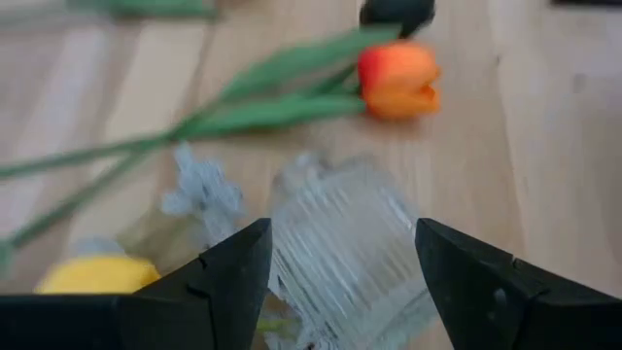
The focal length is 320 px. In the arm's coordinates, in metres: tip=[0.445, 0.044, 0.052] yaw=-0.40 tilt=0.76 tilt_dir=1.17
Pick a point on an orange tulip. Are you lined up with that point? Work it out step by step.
Orange tulip: at (398, 80)
Going straight down, the gripper lands at: (333, 253)
Error right in the picture: about 0.035 m
Error up in the picture: about 0.085 m
Picture right, in the arm's axes = (cos(yaw), sin(yaw)) = (cos(-0.40), sin(-0.40)) = (0.921, -0.389)
Picture up, in the arm's axes = (-sin(yaw), cos(yaw)) = (0.389, 0.921)
Move = error right * picture right + error up * picture up = 0.035 * (0.921, -0.389) + 0.085 * (0.389, 0.921) = (0.065, 0.065) m
Goal = tip + move = (0.445, 0.044) + (0.065, 0.065) = (0.510, 0.109) m
Length of the move = sqrt(0.065^2 + 0.065^2) = 0.092 m
Lined up (within 0.02 m)? 0.092 >= 0.02, so no
